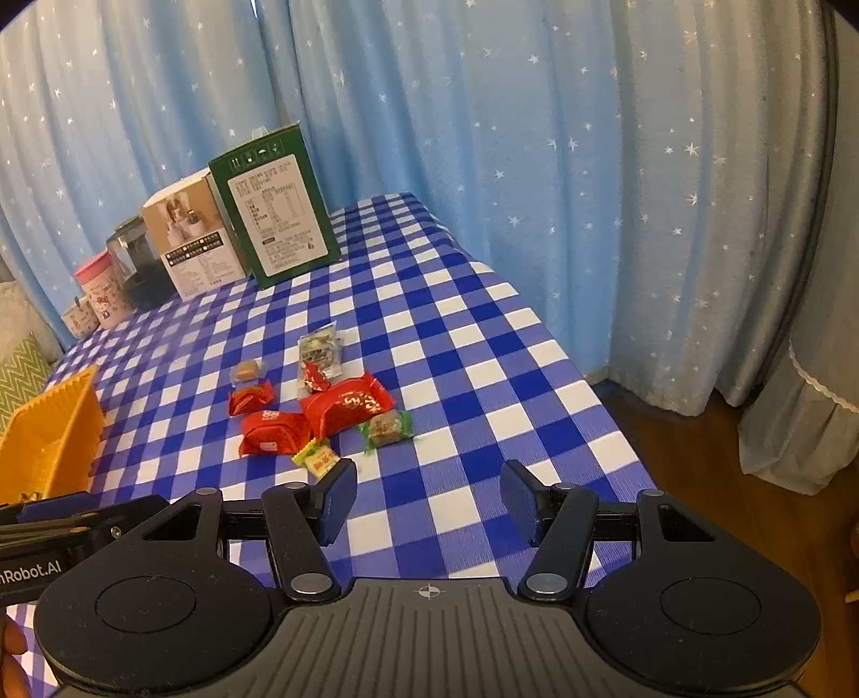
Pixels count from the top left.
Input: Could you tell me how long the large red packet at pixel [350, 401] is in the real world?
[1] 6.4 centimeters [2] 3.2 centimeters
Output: [1] 6.4 centimeters
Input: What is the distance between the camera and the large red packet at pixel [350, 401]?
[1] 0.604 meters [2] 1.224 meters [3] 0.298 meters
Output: [3] 0.298 meters
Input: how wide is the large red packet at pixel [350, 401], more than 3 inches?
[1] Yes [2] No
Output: [2] No
